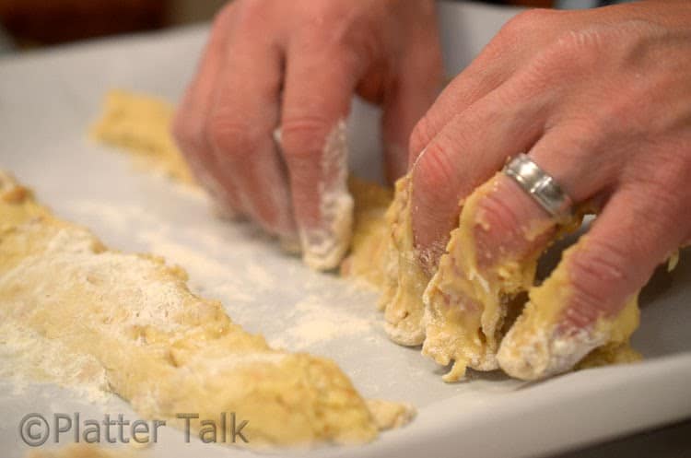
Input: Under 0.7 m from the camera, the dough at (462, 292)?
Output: yes
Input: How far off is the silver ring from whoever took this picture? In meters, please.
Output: 0.322 m
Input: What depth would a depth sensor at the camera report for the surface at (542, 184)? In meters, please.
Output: 0.322 m
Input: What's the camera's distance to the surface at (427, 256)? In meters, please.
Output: 0.358 m
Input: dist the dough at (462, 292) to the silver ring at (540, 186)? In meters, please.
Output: 0.042 m
